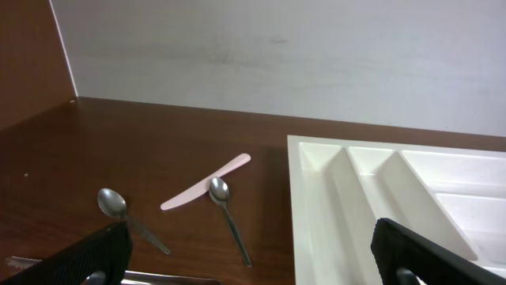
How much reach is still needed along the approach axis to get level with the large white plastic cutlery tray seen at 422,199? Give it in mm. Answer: The large white plastic cutlery tray seen at 422,199: 189 millimeters.
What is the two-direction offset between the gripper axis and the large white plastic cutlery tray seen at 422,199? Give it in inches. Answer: The sideways and vertical offset from the gripper's axis to the large white plastic cutlery tray seen at 422,199 is 8.4 inches right and 5.3 inches down.
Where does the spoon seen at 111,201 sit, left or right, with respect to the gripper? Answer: Left!
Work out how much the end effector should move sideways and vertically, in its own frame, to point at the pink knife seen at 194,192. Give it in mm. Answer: The sideways and vertical offset from the gripper's axis to the pink knife seen at 194,192 is 85 millimeters left and 151 millimeters down.
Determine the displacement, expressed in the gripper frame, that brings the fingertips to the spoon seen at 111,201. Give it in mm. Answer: The fingertips will meet the spoon seen at 111,201 after a gripper-frame move of 178 millimeters left, 134 millimeters down and 184 millimeters forward.
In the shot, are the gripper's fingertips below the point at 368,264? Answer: No.
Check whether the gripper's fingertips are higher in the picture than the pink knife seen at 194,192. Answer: No.
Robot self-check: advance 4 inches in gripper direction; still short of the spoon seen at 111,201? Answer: Yes
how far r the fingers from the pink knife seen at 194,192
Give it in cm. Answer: The fingertips are 28.4 centimeters from the pink knife seen at 194,192.
